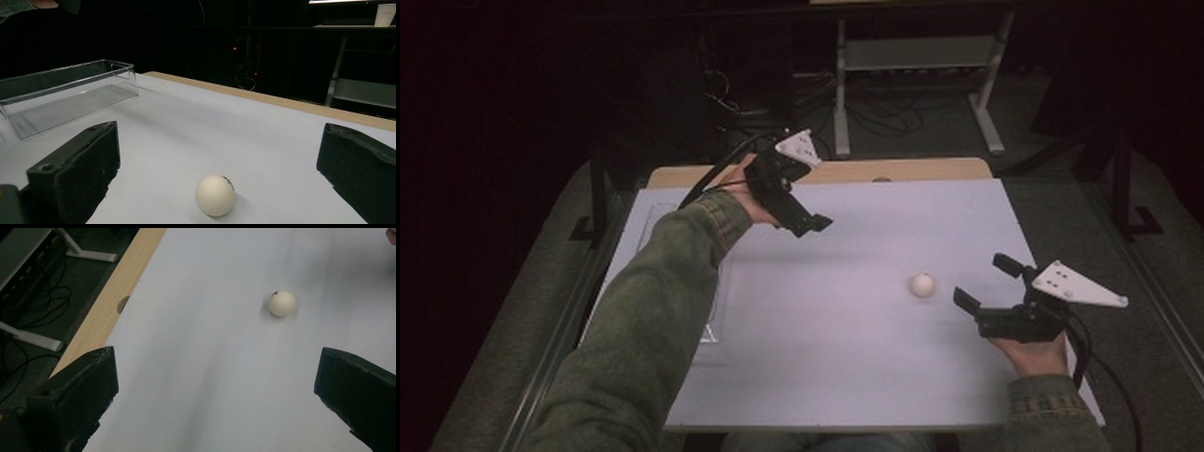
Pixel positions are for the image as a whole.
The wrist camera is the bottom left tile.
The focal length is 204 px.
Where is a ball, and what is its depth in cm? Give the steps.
Location: (282, 303)
Endpoints: (281, 290), (281, 317)
Size in the image = 317 − 290 = 27 px
True size ≈ 3.9 cm
Distance from the camera = focal length × true size / size in the image = 204 × 3.9 / 27 = 29.5 cm
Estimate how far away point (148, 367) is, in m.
0.338
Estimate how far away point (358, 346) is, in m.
0.285
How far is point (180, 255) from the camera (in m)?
0.433
